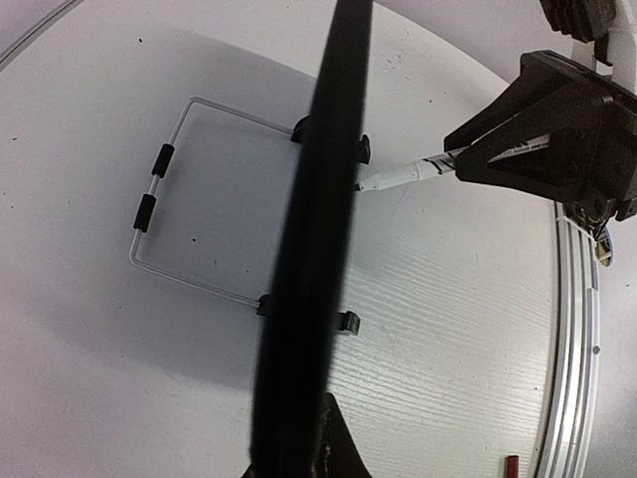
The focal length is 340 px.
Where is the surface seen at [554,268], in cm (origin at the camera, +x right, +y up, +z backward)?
(30.9, -4.5, -34.9)

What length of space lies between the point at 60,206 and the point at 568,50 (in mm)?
751

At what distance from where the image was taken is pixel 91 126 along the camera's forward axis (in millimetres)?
253

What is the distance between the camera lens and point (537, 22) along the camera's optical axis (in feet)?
1.32

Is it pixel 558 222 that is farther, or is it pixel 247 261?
pixel 558 222

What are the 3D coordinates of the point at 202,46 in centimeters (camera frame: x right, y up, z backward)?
(-11.8, 20.5, -32.1)

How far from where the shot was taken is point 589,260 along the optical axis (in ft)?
1.21

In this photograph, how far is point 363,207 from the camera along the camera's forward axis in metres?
0.30

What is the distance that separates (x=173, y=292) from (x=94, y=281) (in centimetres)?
6.3

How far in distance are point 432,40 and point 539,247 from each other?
1.158 ft

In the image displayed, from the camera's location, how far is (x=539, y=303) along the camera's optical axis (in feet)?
1.05

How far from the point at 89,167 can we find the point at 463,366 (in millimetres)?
369

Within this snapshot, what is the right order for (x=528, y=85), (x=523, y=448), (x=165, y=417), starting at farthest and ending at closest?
1. (x=523, y=448)
2. (x=165, y=417)
3. (x=528, y=85)

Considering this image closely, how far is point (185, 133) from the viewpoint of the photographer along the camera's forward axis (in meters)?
0.28

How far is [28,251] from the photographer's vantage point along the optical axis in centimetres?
20.2

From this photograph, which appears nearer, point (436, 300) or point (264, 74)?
point (436, 300)

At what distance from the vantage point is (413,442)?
23.0cm

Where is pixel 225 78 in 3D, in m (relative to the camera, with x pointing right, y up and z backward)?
(-0.085, 0.156, -0.312)

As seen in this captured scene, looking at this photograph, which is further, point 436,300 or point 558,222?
point 558,222

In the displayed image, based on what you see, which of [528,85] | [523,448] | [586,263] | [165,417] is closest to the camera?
[528,85]

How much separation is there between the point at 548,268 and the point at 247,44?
447 mm

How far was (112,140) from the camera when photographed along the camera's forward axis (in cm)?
25.5

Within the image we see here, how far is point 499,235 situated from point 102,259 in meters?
0.38
